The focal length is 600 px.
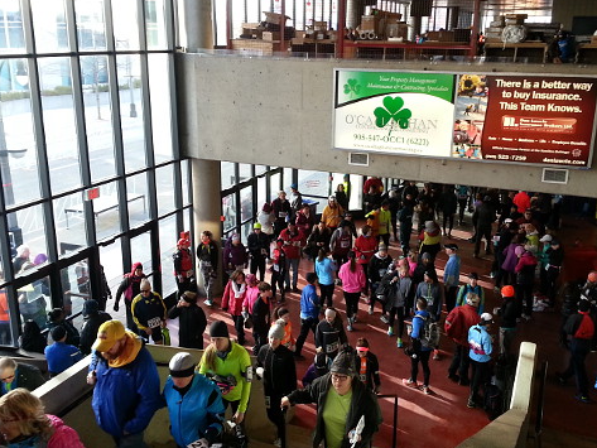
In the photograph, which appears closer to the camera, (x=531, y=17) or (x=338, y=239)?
(x=338, y=239)

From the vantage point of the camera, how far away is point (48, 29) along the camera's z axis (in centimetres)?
982

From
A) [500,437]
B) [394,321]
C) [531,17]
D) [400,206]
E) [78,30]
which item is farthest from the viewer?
[531,17]

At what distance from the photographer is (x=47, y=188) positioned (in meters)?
9.97

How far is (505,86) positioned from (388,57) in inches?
88.9

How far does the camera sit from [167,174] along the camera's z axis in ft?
43.6

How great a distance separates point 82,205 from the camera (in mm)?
10881

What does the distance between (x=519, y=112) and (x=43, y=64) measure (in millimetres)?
7703

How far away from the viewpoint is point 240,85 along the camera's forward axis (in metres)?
12.1

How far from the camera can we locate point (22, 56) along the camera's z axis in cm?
921

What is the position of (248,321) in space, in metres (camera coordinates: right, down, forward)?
(-0.93, 1.80, 11.24)

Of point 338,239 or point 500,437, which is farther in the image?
point 338,239

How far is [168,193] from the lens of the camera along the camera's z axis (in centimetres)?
1346

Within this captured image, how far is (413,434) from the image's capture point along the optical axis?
853 cm

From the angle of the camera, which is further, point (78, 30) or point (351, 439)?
point (78, 30)

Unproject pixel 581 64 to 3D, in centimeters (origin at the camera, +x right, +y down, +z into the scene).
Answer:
(444, -250, 936)

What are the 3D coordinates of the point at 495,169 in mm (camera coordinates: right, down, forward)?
(3387, -933, 10294)

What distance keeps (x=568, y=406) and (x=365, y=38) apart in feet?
25.3

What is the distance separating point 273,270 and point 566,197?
13.8m

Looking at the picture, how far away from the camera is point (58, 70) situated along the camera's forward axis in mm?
10050

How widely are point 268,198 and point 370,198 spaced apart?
318 cm

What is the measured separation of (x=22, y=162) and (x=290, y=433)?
589 cm

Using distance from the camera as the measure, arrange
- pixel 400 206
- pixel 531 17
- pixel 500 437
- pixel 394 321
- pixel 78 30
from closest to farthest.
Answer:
1. pixel 500 437
2. pixel 78 30
3. pixel 394 321
4. pixel 400 206
5. pixel 531 17
